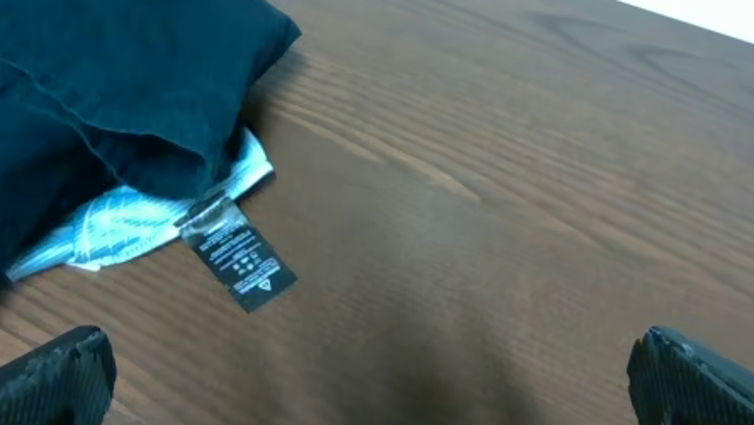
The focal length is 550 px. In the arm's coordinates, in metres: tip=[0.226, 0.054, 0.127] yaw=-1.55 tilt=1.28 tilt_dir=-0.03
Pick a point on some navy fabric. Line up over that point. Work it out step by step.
Navy fabric: pixel (53, 51)
Spot straight below the gripper: below the picture
Gap right in the picture ≈ -0.123 m
Gap up in the picture ≈ 0.147 m
Picture right, in the arm's axes = (cos(yaw), sin(yaw)) = (cos(-1.55), sin(-1.55)) = (0.021, -1.000)
Picture up, in the arm's axes = (-sin(yaw), cos(yaw)) = (1.000, 0.021)
Move = gap right × picture right + gap up × picture up = -0.123 × (0.021, -1.000) + 0.147 × (1.000, 0.021) = (0.144, 0.126) m
Goal = tip + move = (0.226, 0.054) + (0.144, 0.126) = (0.370, 0.180) m
Distance to move = √(0.144² + 0.126²) = 0.191 m
Lined up before moving (within 0.02 m)? 0.191 ≥ 0.02, so no
